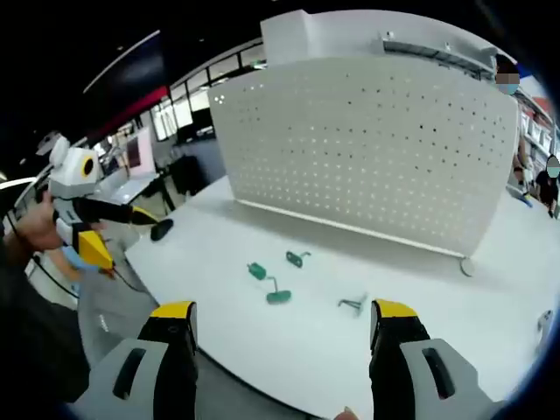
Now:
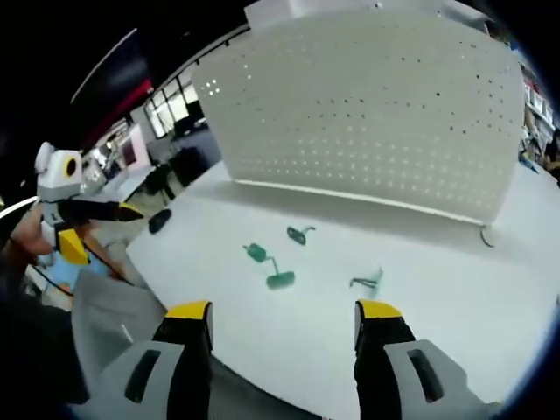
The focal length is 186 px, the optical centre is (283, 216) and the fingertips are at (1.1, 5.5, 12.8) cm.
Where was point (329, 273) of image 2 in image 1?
[322, 294]
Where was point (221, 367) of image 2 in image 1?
[223, 371]
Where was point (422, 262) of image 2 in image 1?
[403, 289]
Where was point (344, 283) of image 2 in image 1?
[334, 304]
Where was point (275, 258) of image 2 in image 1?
[276, 278]
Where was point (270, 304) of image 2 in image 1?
[269, 319]
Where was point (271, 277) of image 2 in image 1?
[270, 294]
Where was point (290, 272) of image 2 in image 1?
[287, 291]
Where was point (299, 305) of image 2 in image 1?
[296, 321]
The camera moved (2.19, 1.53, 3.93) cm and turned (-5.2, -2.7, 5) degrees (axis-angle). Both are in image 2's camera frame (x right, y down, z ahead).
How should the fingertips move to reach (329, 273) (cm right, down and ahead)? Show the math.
Match in image 1: (322, 294)
Lens distortion: small
Corrected for the turn = (322, 294) rotated by (5.2, 2.7, -5) degrees = (336, 272)
Disparity in x = 336 − 329 = 7 px, too small to triangulate
Estimated depth ≈ 26.6 cm
Right of the camera ≈ 6.9 cm
Down from the camera ≈ 8.6 cm
From the fingertips = (right, down, depth) − fingertips = (6.9, 8.6, 26.6) − (1.1, 5.5, 12.8) = (5.8, 3.1, 13.8) cm
Between the fingers? no
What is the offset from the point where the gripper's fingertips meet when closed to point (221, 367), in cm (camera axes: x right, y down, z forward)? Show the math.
Match in image 1: (223, 371)
Lens distortion: too large to triangulate
Estimated depth ≈ 18.7 cm
Right of the camera ≈ -8.7 cm
Down from the camera ≈ 21.3 cm
From the fingertips = (right, down, depth) − fingertips = (-8.7, 21.3, 18.7) − (1.1, 5.5, 12.8) = (-9.8, 15.8, 5.9) cm
Between the fingers? no
